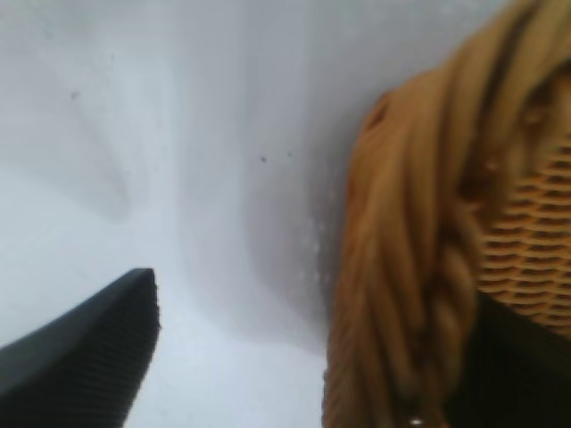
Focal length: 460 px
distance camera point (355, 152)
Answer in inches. 6.2 inches, roughly.
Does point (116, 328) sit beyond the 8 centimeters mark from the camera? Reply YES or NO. YES
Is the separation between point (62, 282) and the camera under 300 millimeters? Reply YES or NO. YES
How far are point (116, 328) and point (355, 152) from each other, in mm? 94 millimeters
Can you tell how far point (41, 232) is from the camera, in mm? Around 140 millimeters.
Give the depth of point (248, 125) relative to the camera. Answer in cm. I'd estimate 14.5 centimeters.
